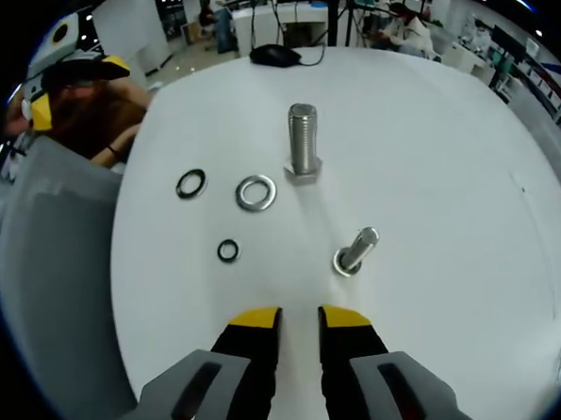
Where along the depth axis is point (421, 212), counting from the camera?
a: 0.30 m
b: 0.07 m
c: 0.15 m
c
How far off is point (220, 294) from whoever took this picture?
a: 0.09 m
b: 0.13 m
b
Could you work out the distance between point (222, 178) and point (377, 91)?
a: 0.26 m
b: 0.46 m
a
Find which of point (377, 91) and point (428, 200) lies farther from the camera.
a: point (377, 91)
b: point (428, 200)
a
How far back from the lens is point (222, 178)?
a: 0.18 m
b: 0.32 m
a
Would point (411, 188) be more than 0.27 m from the camera in this shot?
a: No
b: Yes
a
Give me the depth of point (432, 333).
a: 0.05 m
b: 0.10 m
c: 0.01 m
d: 0.02 m
b
